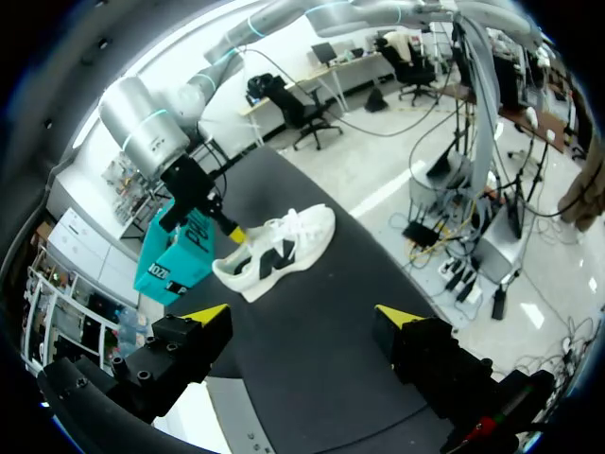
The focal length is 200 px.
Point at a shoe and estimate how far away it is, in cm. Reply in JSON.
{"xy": [280, 248], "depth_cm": 39.2}
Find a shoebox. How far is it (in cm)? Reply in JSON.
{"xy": [175, 260], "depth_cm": 48.4}
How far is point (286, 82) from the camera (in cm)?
251.8
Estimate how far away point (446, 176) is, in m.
0.87
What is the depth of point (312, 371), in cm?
29.3
